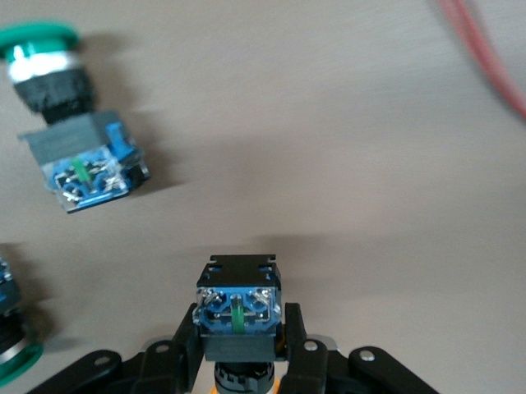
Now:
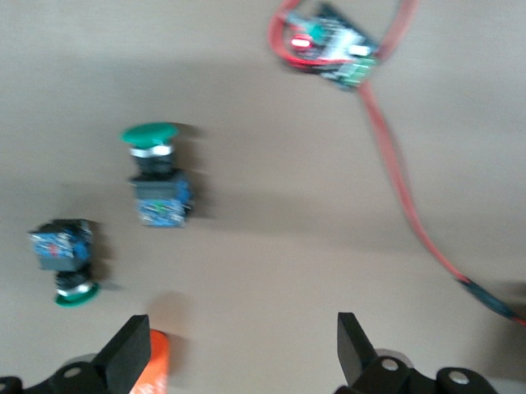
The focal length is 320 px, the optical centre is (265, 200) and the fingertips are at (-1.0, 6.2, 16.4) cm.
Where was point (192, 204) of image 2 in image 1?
[141, 164]
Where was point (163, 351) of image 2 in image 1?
out of view
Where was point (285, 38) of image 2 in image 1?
out of view
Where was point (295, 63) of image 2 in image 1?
out of view
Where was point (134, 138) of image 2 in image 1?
[3, 41]
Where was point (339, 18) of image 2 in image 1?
out of view
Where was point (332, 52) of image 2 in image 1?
out of view
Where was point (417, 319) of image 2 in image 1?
out of view
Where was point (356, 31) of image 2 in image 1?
out of view
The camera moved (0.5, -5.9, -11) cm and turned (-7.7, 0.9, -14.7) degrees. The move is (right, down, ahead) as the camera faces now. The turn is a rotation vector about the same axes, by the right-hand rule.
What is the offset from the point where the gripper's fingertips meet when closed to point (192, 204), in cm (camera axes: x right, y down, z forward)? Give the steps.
Same point in image 1: (141, 164)
Lens distortion: small
Corrected for the turn = (141, 164) rotated by (7.7, -0.9, 14.7) degrees = (151, 87)
Parallax in y = 87 - 204 = -117 px
Pixels from centre = 87 - 200 = -113 px
Depth = (focal length · move down - pixels from centre · move ahead) / parallax = (320 · (-5.9) - (-113) · (-11)) / (-117) = (-1888 - 1243) / (-117) = -3131 / (-117) = 26.8 cm
Right of the camera = (x - centre x) · depth / focal length = (192 - 265) · 26.8 / 320 = -6.1 cm
Down from the camera = (y - centre y) · depth / focal length = (204 - 200) · 26.8 / 320 = 0.3 cm
From the fingertips = (right, down, depth) - fingertips = (-6.1, 0.3, 26.8) - (-1.0, 6.2, 16.4) = (-5.1, -5.9, 10.4) cm
Would closing now pinch that exact spot? no
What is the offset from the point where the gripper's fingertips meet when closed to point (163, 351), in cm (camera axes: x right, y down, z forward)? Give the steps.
Same point in image 1: out of view, so can't triangulate
Depth by eye ≈ 32.2 cm
Right of the camera ≈ -10.3 cm
Down from the camera ≈ 15.4 cm
From the fingertips = (right, down, depth) - fingertips = (-10.3, 15.4, 32.2) - (-1.0, 6.2, 16.4) = (-9.3, 9.2, 15.8) cm
Would closing now pinch that exact spot? no
